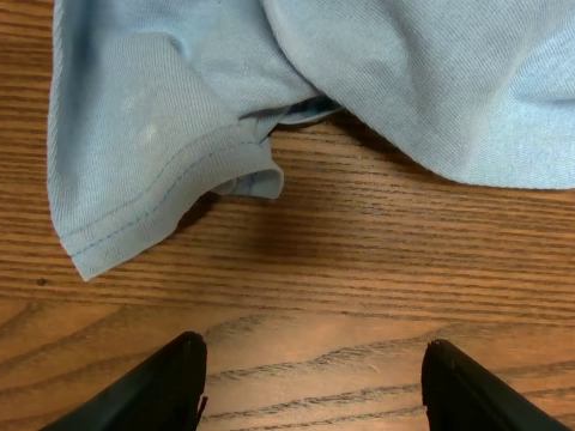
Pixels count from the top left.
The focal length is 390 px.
Is the cloth located at (530, 93) beyond where the jaws end up after a 8 cm advance along their pointing direction? (yes/no)
Answer:
no
How far apart sideways are the gripper tips and the cloth located at (530, 93), and in what direction?
Answer:
right: 7.1 cm
Homework: in the wrist camera image, how far above or below the gripper axis is the cloth located at (530, 93)?
Answer:
up: 5.2 cm
